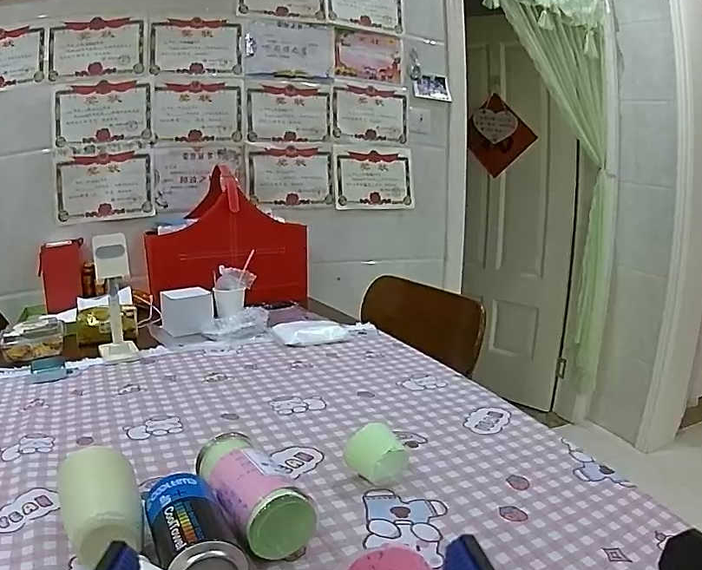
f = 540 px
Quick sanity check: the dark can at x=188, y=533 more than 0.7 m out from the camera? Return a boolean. false
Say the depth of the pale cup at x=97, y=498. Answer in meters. 0.37
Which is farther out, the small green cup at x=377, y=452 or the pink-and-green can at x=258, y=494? small green cup
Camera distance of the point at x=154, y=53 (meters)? 1.36
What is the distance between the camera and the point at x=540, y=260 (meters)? 2.51
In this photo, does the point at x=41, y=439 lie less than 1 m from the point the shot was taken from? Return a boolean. true
